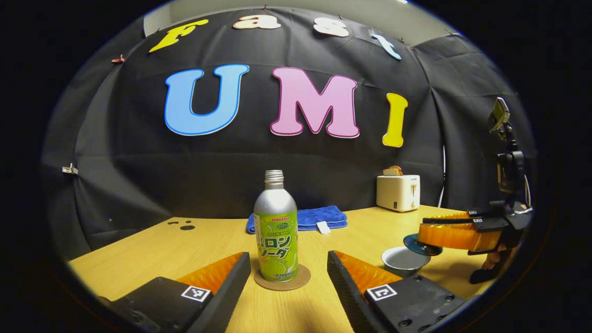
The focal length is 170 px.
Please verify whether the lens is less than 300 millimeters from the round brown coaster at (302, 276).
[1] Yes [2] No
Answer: [1] Yes
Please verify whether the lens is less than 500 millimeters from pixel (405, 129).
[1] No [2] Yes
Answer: [1] No
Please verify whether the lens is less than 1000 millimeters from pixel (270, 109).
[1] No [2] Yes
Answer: [2] Yes
